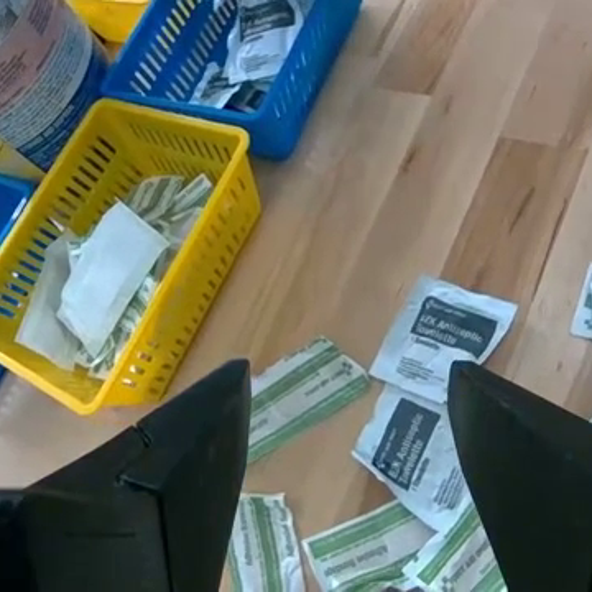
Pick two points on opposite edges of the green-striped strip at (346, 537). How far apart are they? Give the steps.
Actual span ≈ 4.4 cm
Opposite edges: (313, 554), (405, 509)
Apparent span = √((405 - 313)² + (554 - 509)²) = 102 px
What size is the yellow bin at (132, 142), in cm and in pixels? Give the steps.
Actual span ≈ 15.1 cm
Opposite edges: (39, 387), (207, 122)
Apparent span = √((207 - 39)² + (387 - 122)²) = 314 px
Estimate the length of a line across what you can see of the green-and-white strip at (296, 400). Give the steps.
Actual span ≈ 3.5 cm
Opposite edges: (275, 363), (311, 424)
Apparent span = √((311 - 275)² + (424 - 363)²) = 71 px
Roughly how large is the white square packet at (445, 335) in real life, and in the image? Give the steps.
Actual span ≈ 5.4 cm
Opposite edges: (416, 394), (468, 291)
Apparent span = √((468 - 416)² + (394 - 291)²) = 115 px
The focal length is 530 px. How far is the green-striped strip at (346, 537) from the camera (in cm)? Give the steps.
Depth = focal length · actual span / apparent span = 530 · 4.4 / 102 = 22.9 cm
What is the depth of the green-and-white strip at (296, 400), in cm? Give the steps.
Depth = focal length · actual span / apparent span = 530 · 3.5 / 71 = 26.1 cm
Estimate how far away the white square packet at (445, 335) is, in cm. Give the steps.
Depth = focal length · actual span / apparent span = 530 · 5.4 / 115 = 24.9 cm
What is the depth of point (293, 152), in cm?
31.9
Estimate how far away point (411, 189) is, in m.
0.28
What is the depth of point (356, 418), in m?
0.25
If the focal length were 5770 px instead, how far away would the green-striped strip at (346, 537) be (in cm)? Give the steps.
Depth = focal length · actual span / apparent span = 5770 · 4.4 / 102 = 248.9 cm
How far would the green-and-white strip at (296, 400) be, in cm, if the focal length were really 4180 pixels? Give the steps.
Depth = focal length · actual span / apparent span = 4180 · 3.5 / 71 = 206.1 cm
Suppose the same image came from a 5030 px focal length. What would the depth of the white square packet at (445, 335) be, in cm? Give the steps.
Depth = focal length · actual span / apparent span = 5030 · 5.4 / 115 = 236.2 cm
